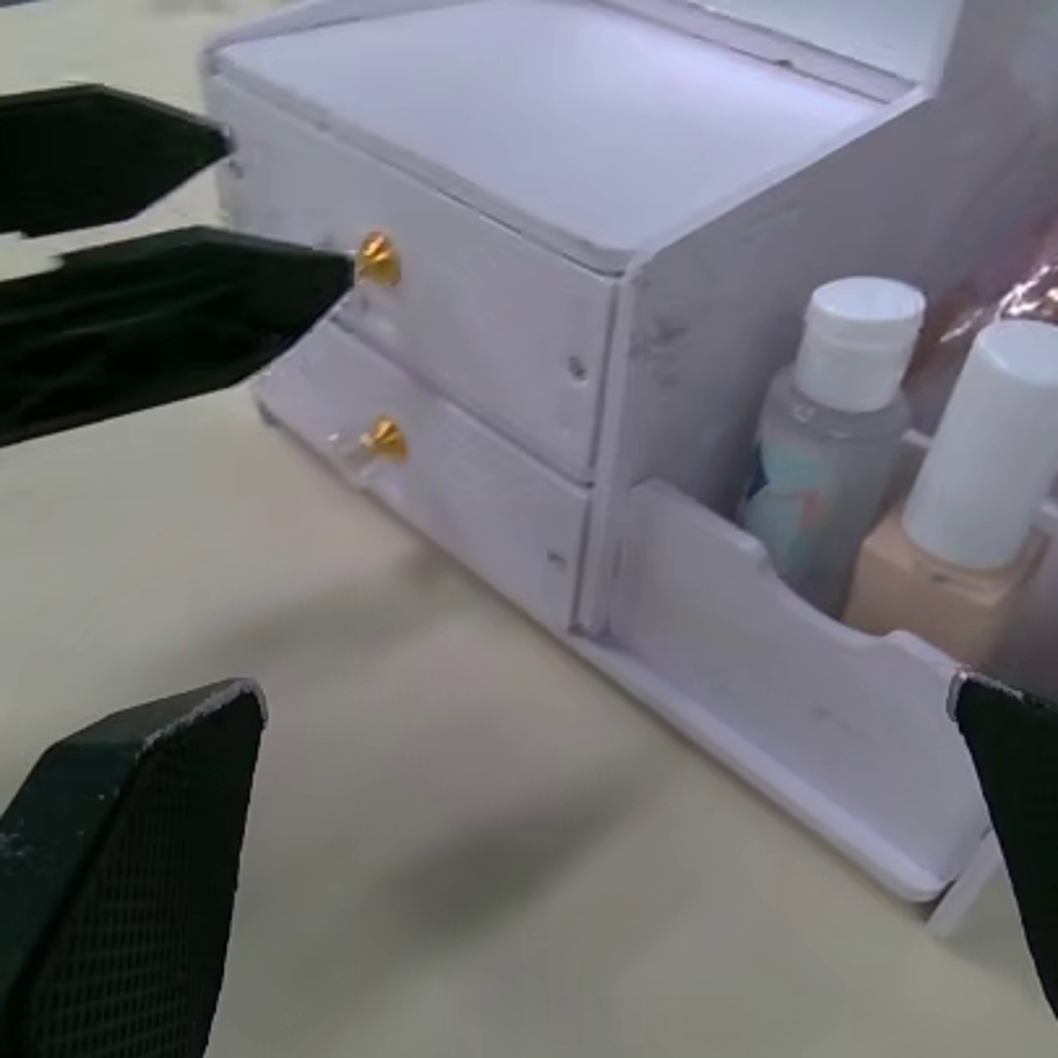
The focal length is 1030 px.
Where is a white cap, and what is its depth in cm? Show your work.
Position in the image: (1033, 376)
Opposite edges: (953, 561), (1054, 326)
Size in the image = √((1054 − 953)² + (561 − 326)²) = 256 px
Real size ≈ 4.9 cm
Distance = focal length × real size / size in the image = 1030 × 4.9 / 256 = 19.7 cm
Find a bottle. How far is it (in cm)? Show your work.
Position in the image: (837, 410)
Opposite edges: (763, 418), (898, 457)
Size in the image = √((898 − 763)² + (457 − 418)²) = 141 px
Real size ≈ 3.1 cm
Distance = focal length × real size / size in the image = 1030 × 3.1 / 141 = 22.6 cm
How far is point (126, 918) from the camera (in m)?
0.07
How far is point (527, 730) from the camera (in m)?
0.28
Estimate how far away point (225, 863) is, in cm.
8.9
